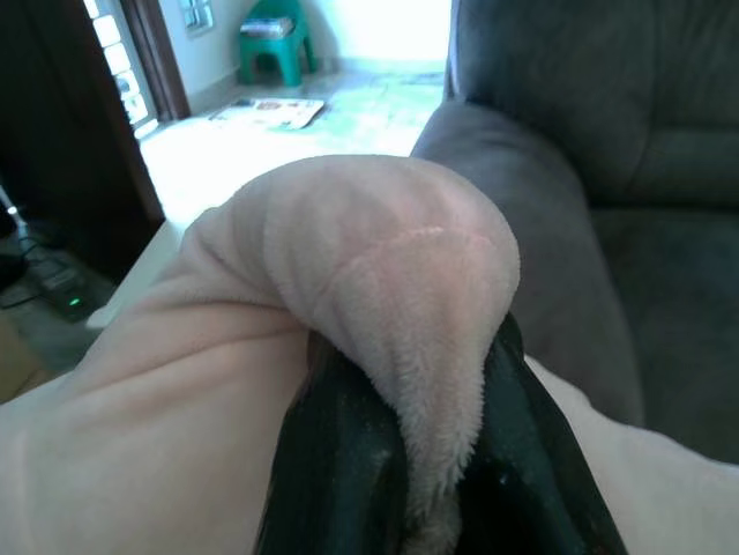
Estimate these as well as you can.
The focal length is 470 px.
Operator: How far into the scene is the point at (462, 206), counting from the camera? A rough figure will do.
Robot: around 70 millimetres
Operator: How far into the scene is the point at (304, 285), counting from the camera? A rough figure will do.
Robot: around 69 millimetres
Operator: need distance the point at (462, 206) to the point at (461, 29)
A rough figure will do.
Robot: around 799 millimetres
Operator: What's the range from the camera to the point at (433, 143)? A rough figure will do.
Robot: around 672 millimetres
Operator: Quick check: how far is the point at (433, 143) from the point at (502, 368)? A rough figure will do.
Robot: around 645 millimetres
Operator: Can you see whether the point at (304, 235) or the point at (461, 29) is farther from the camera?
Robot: the point at (461, 29)
